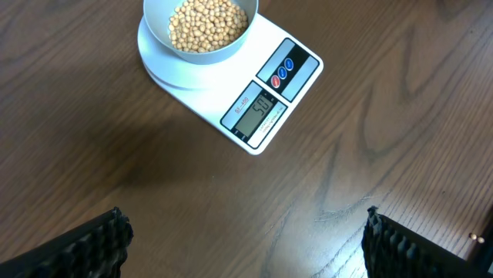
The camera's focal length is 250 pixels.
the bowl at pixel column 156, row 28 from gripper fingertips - 9.7 inches
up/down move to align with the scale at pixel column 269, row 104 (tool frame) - 1.0 inches down
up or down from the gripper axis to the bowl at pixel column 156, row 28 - up
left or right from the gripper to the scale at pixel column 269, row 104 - right
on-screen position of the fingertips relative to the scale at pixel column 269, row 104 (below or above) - below
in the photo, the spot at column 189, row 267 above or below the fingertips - below
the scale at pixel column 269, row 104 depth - 12.0 inches
